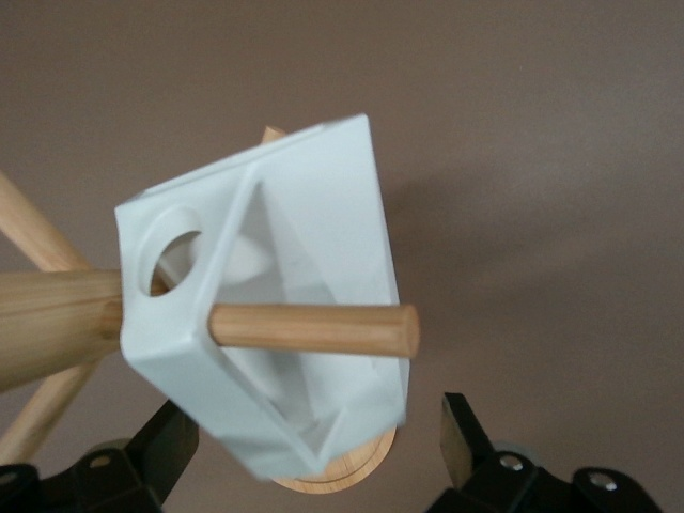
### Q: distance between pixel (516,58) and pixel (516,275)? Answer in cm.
about 18.8 cm

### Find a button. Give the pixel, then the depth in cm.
No button in view, so I can't say.

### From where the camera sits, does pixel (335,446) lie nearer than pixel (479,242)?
yes

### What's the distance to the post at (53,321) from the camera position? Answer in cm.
about 8.7 cm

